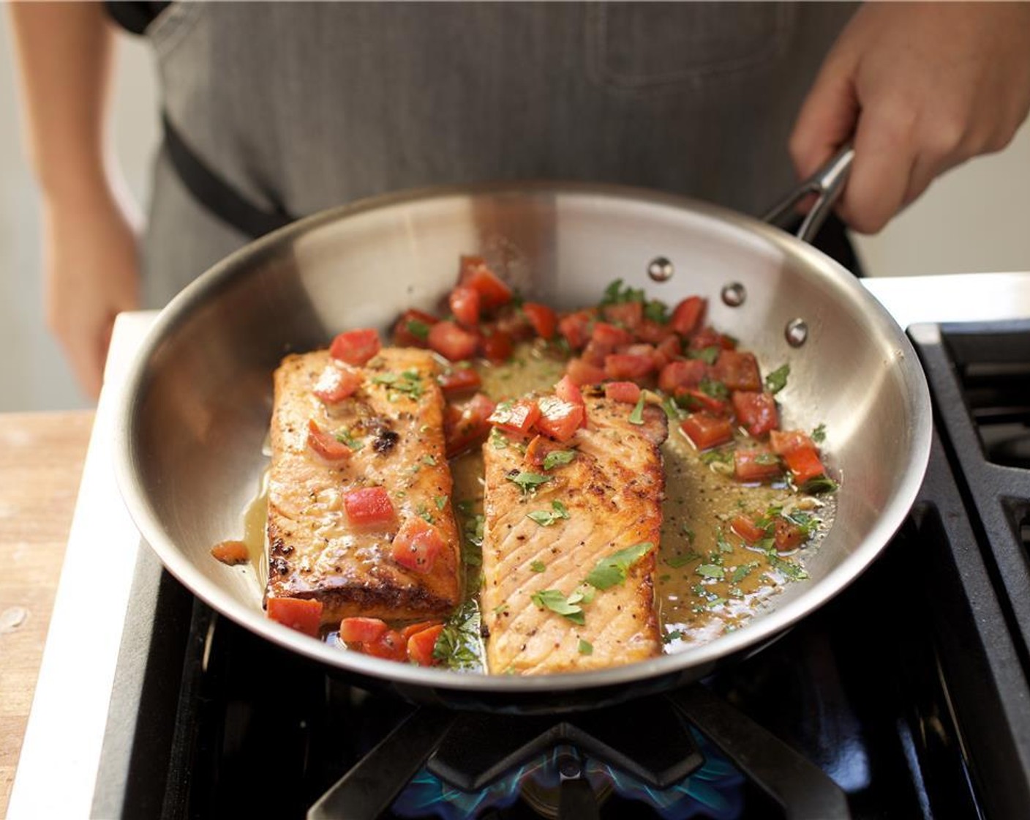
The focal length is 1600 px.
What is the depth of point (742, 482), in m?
0.635
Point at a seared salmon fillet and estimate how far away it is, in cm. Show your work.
Location: (371, 466)
Opposite edges: (351, 368), (374, 616)
Apparent size = √((374 − 351)² + (616 − 368)²) = 249 px
Actual size ≈ 9.4 cm
Depth = focal length × actual size ÷ apparent size = 1600 × 9.4 ÷ 249 = 60.4 cm
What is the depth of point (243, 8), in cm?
76.5
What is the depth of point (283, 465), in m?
0.616
